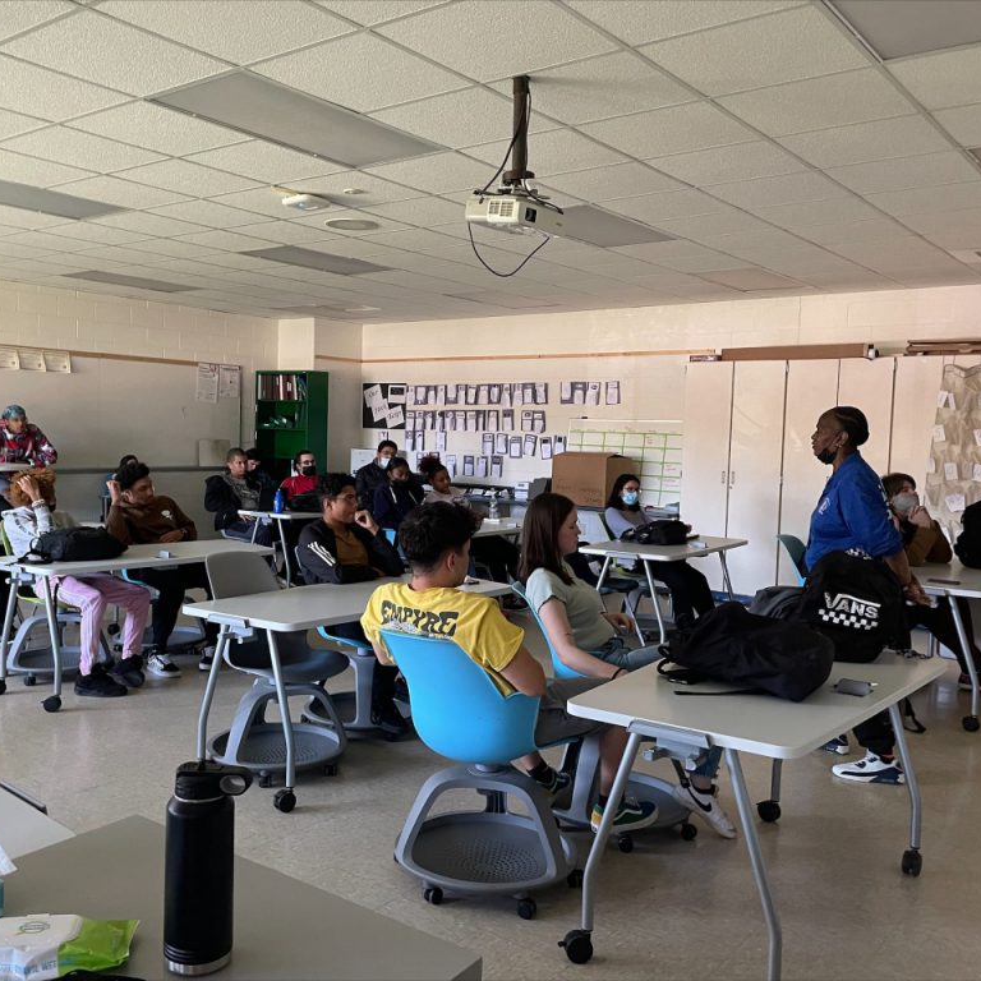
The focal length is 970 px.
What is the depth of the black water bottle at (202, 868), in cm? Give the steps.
Opposite edges: (212, 761), (189, 976)
Physical size ≈ 25.1 cm
Size in the image = √((212 − 189)² + (976 − 761)²) = 216 px
Distance from the camera = focal length × physical size / size in the image = 970 × 25.1 / 216 = 112.7 cm
